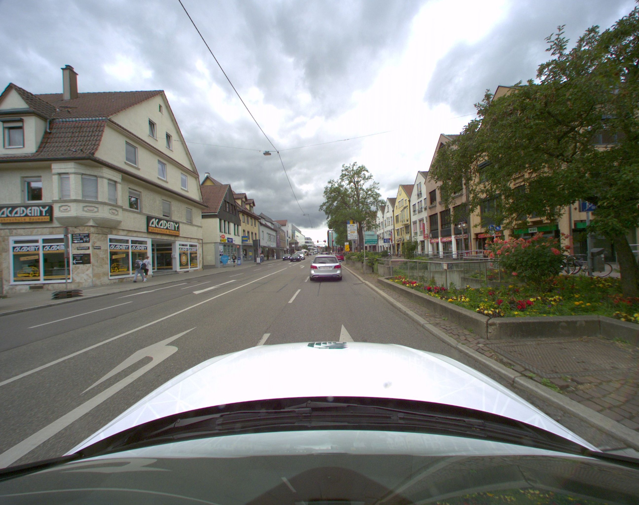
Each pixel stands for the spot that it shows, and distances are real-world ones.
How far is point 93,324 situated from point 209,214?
26.5 metres

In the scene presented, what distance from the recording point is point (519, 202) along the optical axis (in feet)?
16.2

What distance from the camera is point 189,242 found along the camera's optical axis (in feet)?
77.7

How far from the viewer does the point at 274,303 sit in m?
7.35

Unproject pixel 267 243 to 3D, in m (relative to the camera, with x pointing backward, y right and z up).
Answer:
(-56.18, -13.35, 1.84)

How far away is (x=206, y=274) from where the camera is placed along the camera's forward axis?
828 inches

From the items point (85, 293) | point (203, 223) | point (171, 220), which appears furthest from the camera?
point (203, 223)

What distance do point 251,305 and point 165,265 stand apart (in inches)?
941

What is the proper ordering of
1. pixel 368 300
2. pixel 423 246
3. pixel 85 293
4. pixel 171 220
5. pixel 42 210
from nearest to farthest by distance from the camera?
pixel 368 300, pixel 85 293, pixel 42 210, pixel 171 220, pixel 423 246

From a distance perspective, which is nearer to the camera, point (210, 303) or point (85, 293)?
point (210, 303)

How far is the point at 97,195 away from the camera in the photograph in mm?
14009

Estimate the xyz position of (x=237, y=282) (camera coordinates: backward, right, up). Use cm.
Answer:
(-1334, -483, -174)

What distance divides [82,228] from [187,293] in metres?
9.25

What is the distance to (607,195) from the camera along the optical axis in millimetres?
3649

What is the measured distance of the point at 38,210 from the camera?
13552mm

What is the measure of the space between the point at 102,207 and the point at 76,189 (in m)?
1.40

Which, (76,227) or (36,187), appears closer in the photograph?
(76,227)

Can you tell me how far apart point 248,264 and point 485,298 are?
36.2 metres

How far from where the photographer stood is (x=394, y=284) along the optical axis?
28.9ft

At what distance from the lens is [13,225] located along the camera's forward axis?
1373cm

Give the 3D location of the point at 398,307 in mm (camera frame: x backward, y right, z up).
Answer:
(-6400, 1987, -1497)

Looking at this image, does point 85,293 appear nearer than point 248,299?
No

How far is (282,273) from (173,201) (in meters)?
12.3
